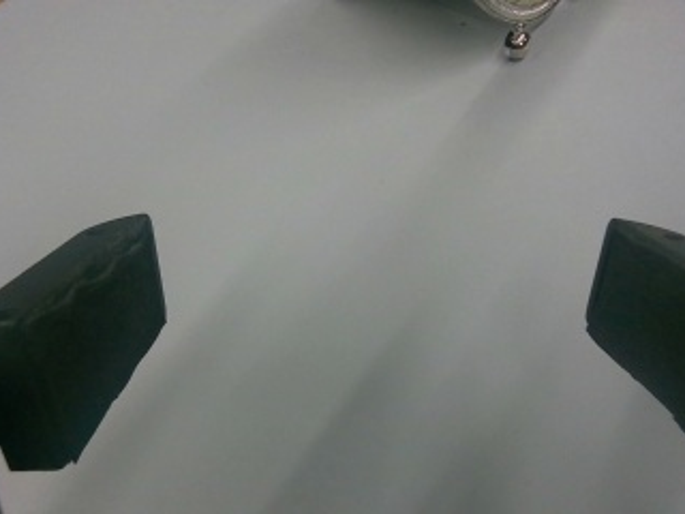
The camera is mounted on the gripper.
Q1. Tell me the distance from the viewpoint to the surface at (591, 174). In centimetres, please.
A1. 16.5 centimetres

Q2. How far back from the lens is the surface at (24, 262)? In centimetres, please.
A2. 18.3 centimetres

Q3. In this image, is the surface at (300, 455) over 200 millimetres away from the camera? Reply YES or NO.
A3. NO

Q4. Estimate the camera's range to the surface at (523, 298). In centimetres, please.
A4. 14.3 centimetres

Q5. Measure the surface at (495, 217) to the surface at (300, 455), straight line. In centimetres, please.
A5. 10.0 centimetres

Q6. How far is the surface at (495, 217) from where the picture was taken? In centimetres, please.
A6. 16.1 centimetres

